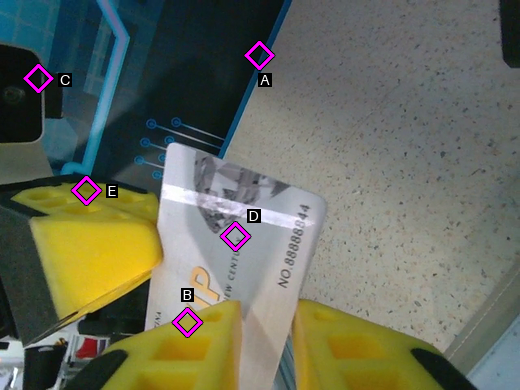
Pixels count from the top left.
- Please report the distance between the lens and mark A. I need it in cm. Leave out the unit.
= 56.6
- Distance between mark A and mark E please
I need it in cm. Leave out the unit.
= 50.1
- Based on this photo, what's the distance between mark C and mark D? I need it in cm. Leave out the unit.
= 12.8
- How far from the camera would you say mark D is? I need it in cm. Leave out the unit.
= 9.3
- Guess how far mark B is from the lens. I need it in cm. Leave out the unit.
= 7.5
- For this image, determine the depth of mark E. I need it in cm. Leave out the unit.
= 13.9
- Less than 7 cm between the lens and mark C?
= No.
